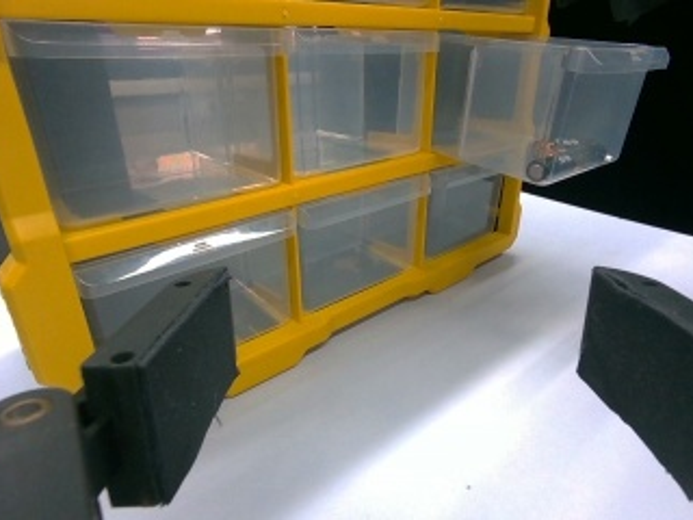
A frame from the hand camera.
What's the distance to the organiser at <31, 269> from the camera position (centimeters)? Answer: 19.2
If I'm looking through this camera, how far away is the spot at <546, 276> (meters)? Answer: 0.429
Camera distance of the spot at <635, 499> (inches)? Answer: 8.6
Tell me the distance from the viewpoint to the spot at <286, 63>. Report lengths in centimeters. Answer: 24.8
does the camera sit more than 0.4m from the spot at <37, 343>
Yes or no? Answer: No.
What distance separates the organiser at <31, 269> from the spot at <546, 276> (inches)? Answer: 15.4
